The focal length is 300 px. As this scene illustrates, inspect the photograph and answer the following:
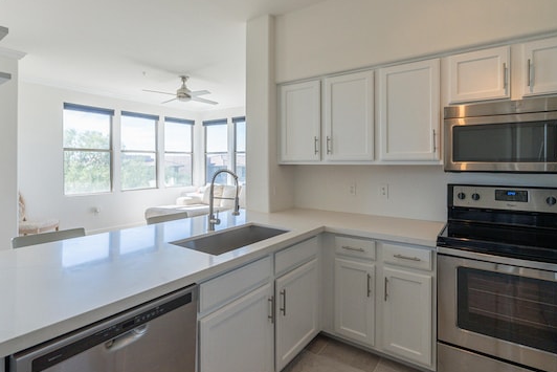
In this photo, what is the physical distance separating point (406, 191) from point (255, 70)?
1720mm

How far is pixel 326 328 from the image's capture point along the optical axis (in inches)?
88.5

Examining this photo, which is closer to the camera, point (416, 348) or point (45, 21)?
point (416, 348)

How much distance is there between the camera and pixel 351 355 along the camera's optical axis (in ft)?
7.00

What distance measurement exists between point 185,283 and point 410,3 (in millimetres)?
2321

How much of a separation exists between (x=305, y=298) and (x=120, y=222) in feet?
17.6

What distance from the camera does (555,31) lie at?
1696mm

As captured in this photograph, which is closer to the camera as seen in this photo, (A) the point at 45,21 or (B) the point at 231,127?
(A) the point at 45,21

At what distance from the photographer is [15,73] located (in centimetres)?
365

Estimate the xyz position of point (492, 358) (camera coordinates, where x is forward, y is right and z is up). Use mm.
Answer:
(1622, 1147, -924)

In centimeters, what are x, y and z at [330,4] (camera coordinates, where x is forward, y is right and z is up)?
(249, 43, 151)

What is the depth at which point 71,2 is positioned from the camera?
254cm

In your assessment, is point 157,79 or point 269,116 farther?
point 157,79

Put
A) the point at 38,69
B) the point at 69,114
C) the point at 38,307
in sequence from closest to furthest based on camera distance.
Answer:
the point at 38,307 → the point at 38,69 → the point at 69,114

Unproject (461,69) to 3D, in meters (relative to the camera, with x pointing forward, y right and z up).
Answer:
(1.93, 1.18, 0.75)

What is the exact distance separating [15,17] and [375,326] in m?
4.08

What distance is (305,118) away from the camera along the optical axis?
2.64m

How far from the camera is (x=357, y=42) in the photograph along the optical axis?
234cm

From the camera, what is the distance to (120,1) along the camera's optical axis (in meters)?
2.53

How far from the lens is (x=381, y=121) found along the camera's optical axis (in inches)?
88.3

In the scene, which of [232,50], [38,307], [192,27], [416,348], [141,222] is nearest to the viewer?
[38,307]

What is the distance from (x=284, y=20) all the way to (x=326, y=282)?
231 cm

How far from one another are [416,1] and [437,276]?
6.07 ft
